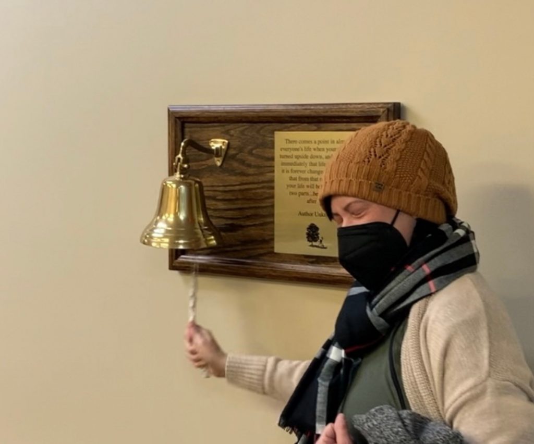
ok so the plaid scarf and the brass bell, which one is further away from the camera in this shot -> the brass bell
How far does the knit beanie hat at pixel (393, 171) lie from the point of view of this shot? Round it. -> 6ft
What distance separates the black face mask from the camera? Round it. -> 6ft
